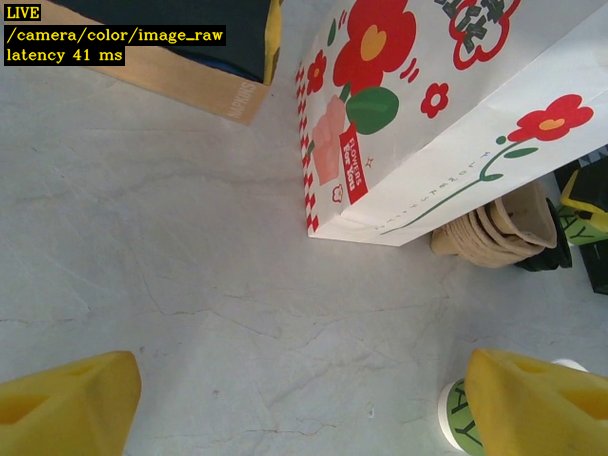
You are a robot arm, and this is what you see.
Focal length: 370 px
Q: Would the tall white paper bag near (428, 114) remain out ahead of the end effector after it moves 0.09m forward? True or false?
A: true
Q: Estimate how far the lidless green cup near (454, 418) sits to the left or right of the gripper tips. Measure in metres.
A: right by 0.138m
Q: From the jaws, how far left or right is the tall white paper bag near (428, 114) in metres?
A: right by 0.079m
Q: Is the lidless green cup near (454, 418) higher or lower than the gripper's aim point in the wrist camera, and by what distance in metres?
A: down by 0.222m
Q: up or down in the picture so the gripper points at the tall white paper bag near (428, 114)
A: up
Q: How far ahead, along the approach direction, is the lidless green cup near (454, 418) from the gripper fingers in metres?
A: 0.153m
